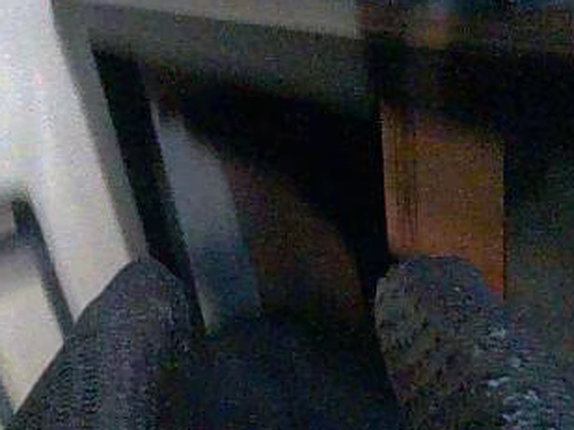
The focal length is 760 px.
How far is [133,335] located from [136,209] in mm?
818

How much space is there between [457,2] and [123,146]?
51.4 cm

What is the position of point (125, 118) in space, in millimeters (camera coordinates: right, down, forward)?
(-179, -107, 831)

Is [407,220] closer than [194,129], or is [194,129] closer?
[407,220]

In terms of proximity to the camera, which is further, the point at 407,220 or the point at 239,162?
the point at 239,162

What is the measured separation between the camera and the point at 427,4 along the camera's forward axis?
1.354 feet

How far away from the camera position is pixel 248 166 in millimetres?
889

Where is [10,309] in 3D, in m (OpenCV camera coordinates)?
(-0.333, 0.114, 0.885)

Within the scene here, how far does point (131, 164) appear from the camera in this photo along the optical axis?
85.6 cm

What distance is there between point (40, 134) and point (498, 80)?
61.3 cm

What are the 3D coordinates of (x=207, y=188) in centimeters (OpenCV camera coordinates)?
(-10.3, -3.3, 97.5)

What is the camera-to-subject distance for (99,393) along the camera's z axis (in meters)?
0.066

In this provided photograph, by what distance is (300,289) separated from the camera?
2.960ft

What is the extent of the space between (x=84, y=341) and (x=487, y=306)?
0.140 feet

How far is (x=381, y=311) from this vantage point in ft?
0.325

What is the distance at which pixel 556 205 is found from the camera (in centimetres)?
39.8

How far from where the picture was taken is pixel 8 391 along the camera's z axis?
35.47 inches

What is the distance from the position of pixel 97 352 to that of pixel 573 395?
43 mm

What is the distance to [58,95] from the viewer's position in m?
0.861
